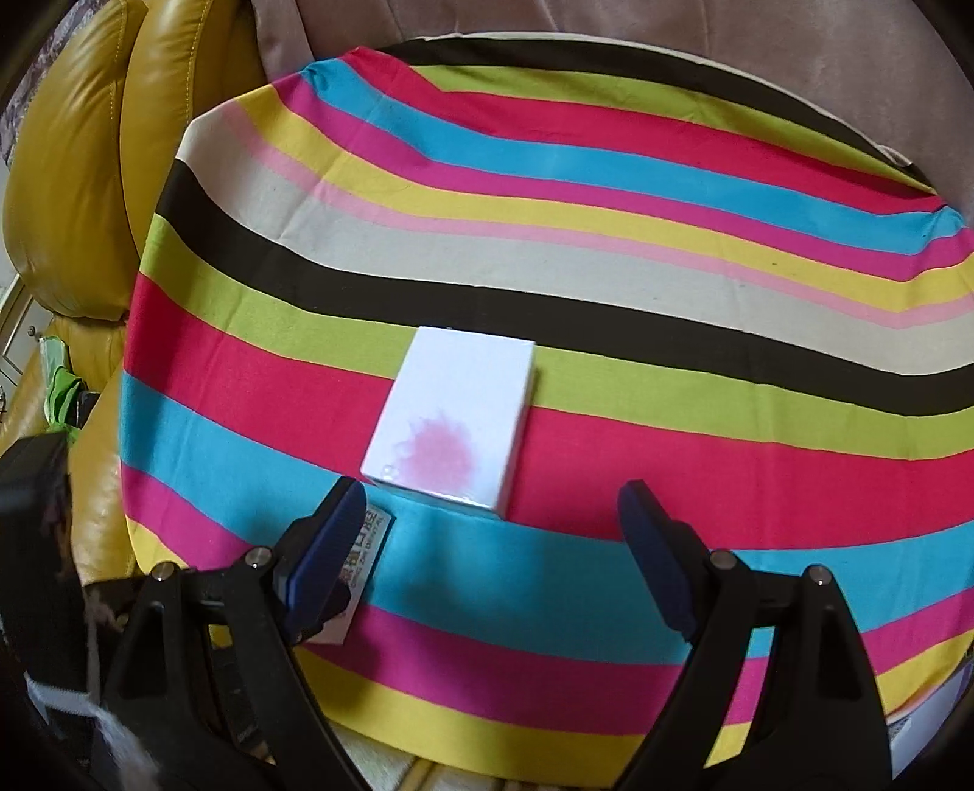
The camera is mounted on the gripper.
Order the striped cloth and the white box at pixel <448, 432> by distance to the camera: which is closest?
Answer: The white box.
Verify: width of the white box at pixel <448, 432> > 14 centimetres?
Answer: No.
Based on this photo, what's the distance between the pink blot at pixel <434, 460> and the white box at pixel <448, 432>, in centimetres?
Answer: 1.5 centimetres.
